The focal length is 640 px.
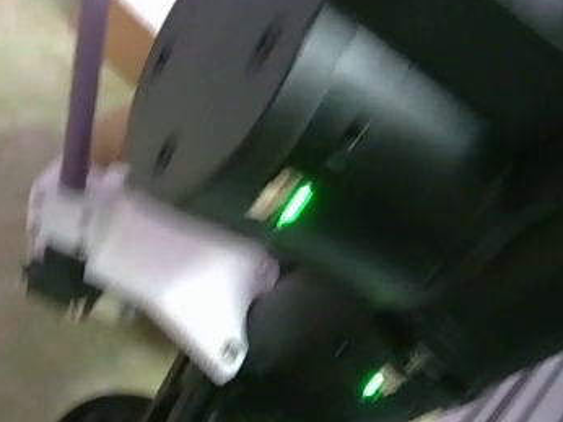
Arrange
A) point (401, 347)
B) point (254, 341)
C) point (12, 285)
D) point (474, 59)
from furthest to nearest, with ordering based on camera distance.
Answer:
point (12, 285), point (254, 341), point (401, 347), point (474, 59)

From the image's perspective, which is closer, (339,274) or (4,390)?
(339,274)

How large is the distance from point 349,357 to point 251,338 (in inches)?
1.34

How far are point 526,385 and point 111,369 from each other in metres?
0.409

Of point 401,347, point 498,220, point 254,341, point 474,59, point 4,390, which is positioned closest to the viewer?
point 474,59

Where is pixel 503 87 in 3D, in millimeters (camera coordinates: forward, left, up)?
(105, -34, 19)

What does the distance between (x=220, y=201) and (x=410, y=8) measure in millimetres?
38

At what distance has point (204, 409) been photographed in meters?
0.173

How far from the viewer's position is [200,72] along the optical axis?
11.2cm

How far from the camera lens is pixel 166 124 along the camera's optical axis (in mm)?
116

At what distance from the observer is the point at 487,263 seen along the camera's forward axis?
0.427 ft

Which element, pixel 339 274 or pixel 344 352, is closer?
pixel 339 274

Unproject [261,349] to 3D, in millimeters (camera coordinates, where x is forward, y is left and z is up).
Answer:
(182, 6, -40)

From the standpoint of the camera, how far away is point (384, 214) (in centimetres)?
11.1

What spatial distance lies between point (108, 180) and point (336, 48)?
12.6 centimetres

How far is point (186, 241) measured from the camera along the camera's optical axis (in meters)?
0.189

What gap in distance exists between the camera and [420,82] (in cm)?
10.2

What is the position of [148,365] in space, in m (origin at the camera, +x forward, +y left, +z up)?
(0.397, 0.085, -0.099)

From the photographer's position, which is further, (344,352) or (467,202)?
(344,352)

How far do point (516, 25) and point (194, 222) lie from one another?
0.056 metres

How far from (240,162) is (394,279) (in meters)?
0.043

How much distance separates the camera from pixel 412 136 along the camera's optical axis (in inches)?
4.14

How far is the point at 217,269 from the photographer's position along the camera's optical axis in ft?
0.627
